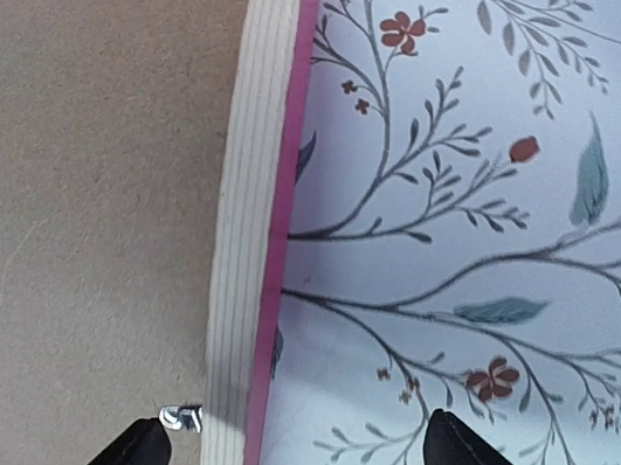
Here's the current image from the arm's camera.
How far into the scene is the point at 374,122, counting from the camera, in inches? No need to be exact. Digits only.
4
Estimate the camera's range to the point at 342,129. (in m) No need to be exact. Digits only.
0.11
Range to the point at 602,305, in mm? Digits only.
98
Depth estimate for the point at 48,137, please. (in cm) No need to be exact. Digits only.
12
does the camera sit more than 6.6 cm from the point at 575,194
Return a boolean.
true
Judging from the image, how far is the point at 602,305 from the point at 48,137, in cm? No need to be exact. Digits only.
19
